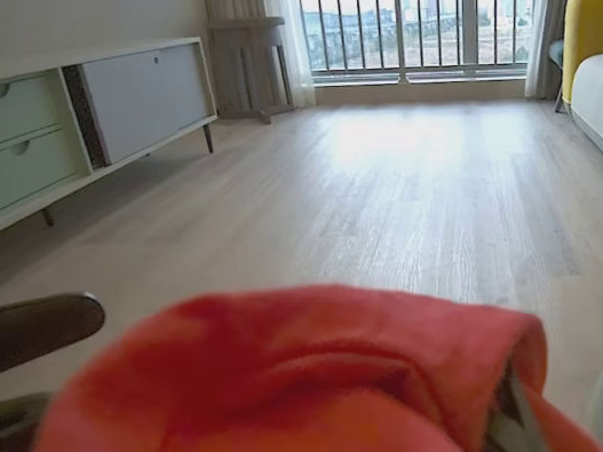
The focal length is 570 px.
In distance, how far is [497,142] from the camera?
8.164 ft

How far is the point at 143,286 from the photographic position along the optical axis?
1590mm

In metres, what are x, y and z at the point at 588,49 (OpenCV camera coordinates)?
(1.390, -0.880, 2.557)

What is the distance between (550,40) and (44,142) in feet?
9.393

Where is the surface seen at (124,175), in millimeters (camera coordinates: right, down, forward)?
(-734, -213, 2708)

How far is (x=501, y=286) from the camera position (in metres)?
1.263

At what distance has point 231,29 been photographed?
363.6 cm

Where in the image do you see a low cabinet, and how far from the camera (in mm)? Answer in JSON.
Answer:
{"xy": [7, 136], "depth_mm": 1737}

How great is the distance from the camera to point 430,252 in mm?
1505

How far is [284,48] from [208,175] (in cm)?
149.8

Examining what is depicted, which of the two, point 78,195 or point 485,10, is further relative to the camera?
point 485,10

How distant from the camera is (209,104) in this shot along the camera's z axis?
9.295 ft

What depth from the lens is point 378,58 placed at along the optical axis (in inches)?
156.38

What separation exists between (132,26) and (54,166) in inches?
50.62

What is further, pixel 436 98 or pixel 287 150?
pixel 436 98

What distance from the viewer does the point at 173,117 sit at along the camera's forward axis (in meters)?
2.512

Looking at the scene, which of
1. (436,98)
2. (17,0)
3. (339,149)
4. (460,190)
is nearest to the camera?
(460,190)

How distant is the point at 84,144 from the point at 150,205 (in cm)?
31.9
